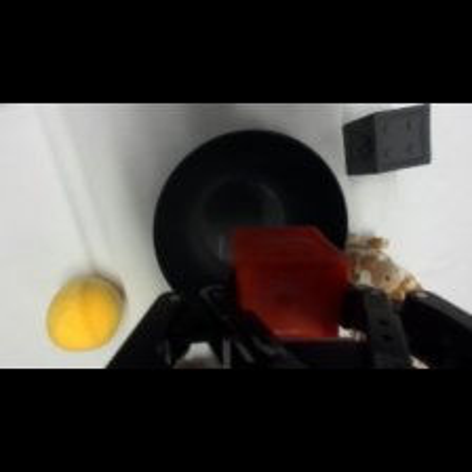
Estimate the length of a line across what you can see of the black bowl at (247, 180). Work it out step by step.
Real size: about 16.9 cm
Edge pixels: (154, 232), (333, 175)
Size in pixels = sqrt((333 - 154)^2 + (232 - 175)^2) = 188 px
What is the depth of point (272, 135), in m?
0.225
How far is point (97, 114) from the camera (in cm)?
25.2
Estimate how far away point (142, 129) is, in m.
0.259
